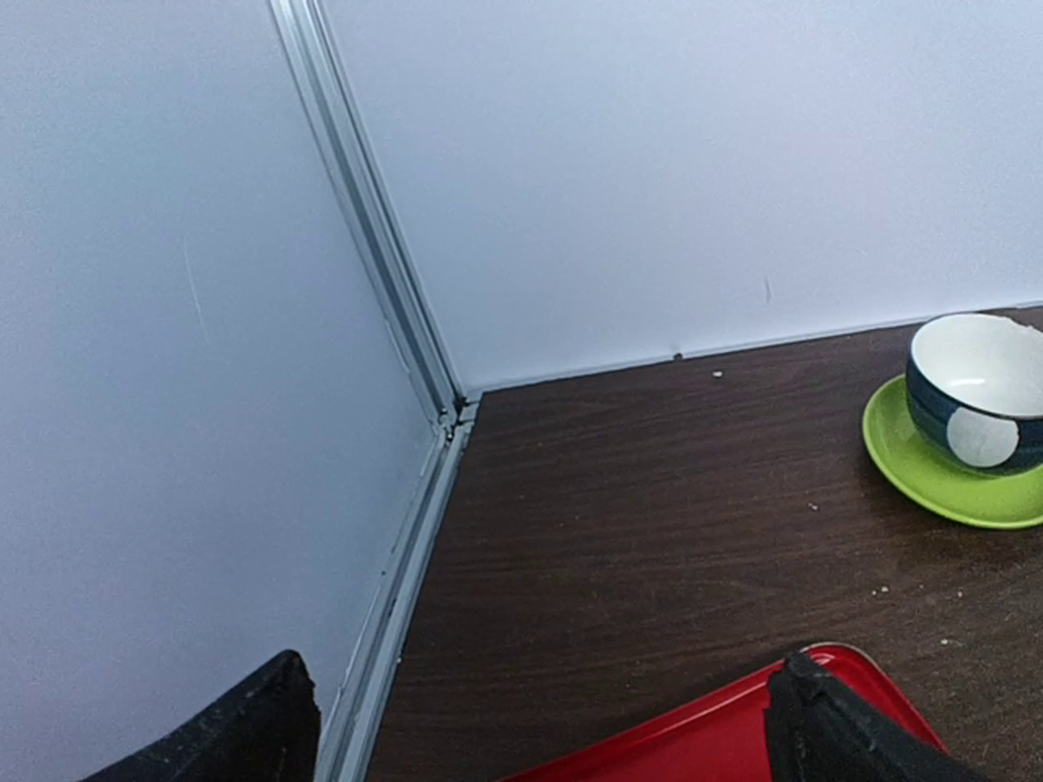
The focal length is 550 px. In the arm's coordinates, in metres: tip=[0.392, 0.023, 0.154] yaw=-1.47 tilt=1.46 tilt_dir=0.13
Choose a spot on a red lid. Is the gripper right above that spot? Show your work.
Red lid: at (683, 742)
Going straight down, the gripper lands: below the picture
Error right in the picture: about 0.027 m
Error up in the picture: about 0.045 m
Picture right, in the arm's axes = (cos(yaw), sin(yaw)) = (cos(-1.47), sin(-1.47)) = (0.101, -0.995)
Picture up, in the arm's axes = (-sin(yaw), cos(yaw)) = (0.995, 0.101)
Move = error right * picture right + error up * picture up = 0.027 * (0.101, -0.995) + 0.045 * (0.995, 0.101) = (0.048, -0.022) m
Target = tip + move = (0.392, 0.023) + (0.048, -0.022) = (0.440, 0.001) m
Distance to move = sqrt(0.048^2 + (-0.022)^2) = 0.053 m
Lined up (within 0.02 m)? 0.053 >= 0.02, so no
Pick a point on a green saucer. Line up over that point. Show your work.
Green saucer: at (918, 473)
Going straight down, the gripper lands: below the picture
Error right in the picture: about 0.191 m
Error up in the picture: about 0.155 m
Picture right, in the arm's axes = (cos(yaw), sin(yaw)) = (cos(-1.47), sin(-1.47)) = (0.101, -0.995)
Picture up, in the arm's axes = (-sin(yaw), cos(yaw)) = (0.995, 0.101)
Move = error right * picture right + error up * picture up = 0.191 * (0.101, -0.995) + 0.155 * (0.995, 0.101) = (0.174, -0.174) m
Target = tip + move = (0.392, 0.023) + (0.174, -0.174) = (0.566, -0.151) m
Distance to move = sqrt(0.174^2 + (-0.174)^2) = 0.246 m
Lined up before moving (within 0.02 m)? 0.246 >= 0.02, so no
